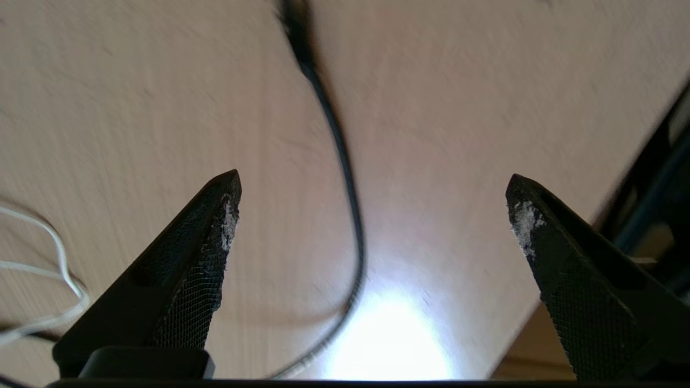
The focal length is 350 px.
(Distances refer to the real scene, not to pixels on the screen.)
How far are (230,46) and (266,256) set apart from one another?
13.5cm

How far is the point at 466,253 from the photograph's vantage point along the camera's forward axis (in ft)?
0.759

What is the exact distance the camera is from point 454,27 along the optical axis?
15.8cm

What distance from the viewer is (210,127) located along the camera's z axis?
19.6cm

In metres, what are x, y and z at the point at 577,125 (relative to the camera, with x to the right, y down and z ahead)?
(0.119, -0.038, 0.180)

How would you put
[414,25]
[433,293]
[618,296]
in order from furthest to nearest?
[433,293], [414,25], [618,296]

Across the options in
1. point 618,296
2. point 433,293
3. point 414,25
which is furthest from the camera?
point 433,293

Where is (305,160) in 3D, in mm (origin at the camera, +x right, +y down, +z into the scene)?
(-23, -22, 203)

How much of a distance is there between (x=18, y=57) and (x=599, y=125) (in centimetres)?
30.3

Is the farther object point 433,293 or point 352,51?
point 433,293

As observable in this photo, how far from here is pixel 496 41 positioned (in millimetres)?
160

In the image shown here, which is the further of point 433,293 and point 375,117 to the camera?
point 433,293

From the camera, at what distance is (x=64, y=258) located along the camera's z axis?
0.260 metres

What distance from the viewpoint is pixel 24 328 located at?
31.3 cm

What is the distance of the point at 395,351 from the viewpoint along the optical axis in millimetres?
295

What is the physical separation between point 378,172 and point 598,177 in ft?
0.405

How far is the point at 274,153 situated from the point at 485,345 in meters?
0.225

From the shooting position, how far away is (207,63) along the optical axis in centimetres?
17.8

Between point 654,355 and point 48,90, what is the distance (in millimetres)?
268

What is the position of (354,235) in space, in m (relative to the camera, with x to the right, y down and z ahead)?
(0.006, 0.024, 0.229)

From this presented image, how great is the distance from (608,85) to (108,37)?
247mm

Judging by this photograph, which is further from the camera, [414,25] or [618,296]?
[414,25]

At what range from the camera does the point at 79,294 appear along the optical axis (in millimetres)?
280
